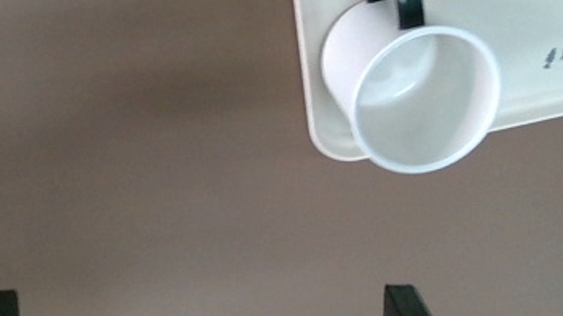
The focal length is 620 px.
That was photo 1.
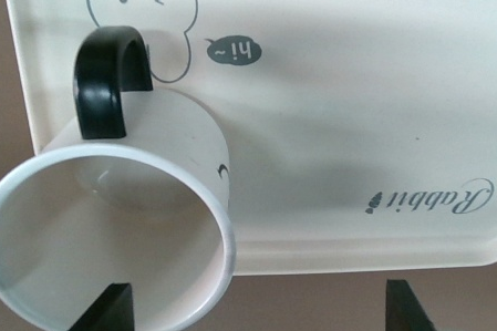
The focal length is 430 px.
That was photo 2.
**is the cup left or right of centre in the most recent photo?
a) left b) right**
a) left

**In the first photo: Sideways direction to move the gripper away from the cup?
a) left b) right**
a) left

